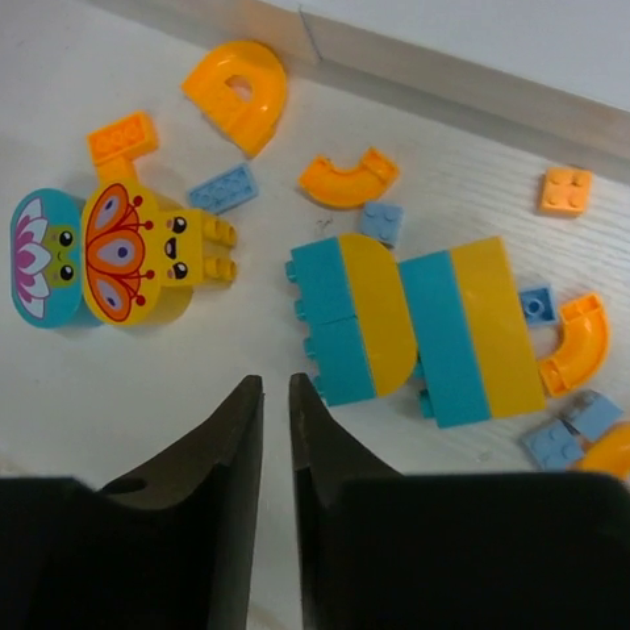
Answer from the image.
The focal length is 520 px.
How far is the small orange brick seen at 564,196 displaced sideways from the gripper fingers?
Best guess: 110 millimetres to the right.
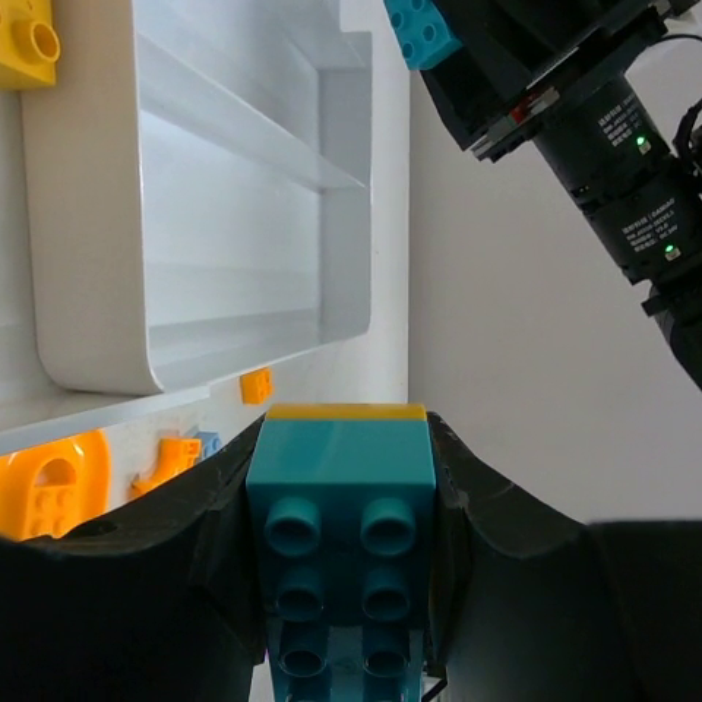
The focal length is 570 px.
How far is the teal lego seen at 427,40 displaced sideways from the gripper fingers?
Best guess: 29 millimetres to the right.
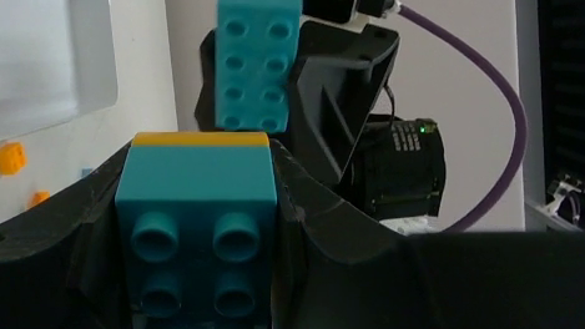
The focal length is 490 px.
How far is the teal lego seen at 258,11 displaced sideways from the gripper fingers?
Best guess: 16 millimetres to the right.
